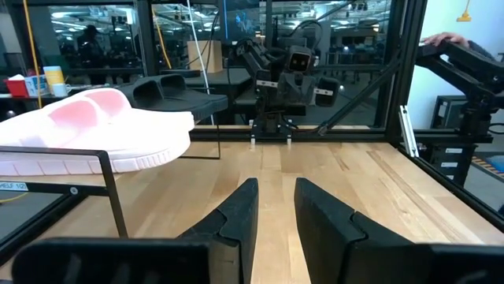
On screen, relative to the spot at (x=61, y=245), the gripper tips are higher.
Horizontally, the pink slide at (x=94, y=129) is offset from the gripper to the left.
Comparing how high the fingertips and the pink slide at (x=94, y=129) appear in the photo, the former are lower.
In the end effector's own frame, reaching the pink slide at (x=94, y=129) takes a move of 212 mm left, 35 mm down and 207 mm forward.
